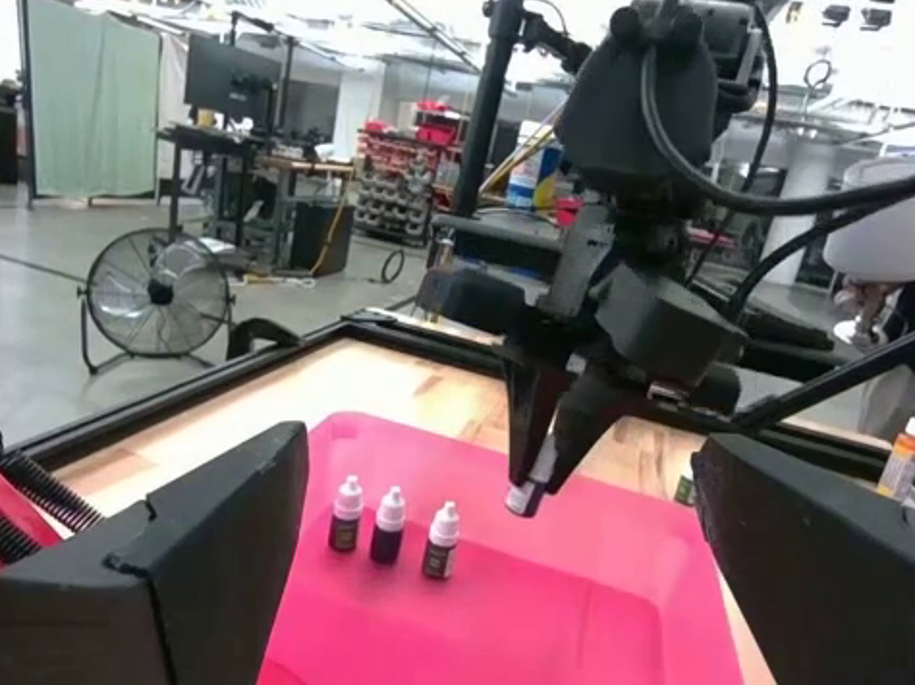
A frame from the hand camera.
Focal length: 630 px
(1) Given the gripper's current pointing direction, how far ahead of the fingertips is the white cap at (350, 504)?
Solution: Ignoring sideways offset, the white cap at (350, 504) is ahead of the fingertips along the gripper's pointing direction by 26.8 centimetres.
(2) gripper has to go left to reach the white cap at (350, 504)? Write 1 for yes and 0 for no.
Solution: 1
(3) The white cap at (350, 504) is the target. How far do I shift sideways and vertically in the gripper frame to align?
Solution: To line the gripper up with the white cap at (350, 504) in its own frame, it should move 8.0 centimetres to the left and 19.4 centimetres down.
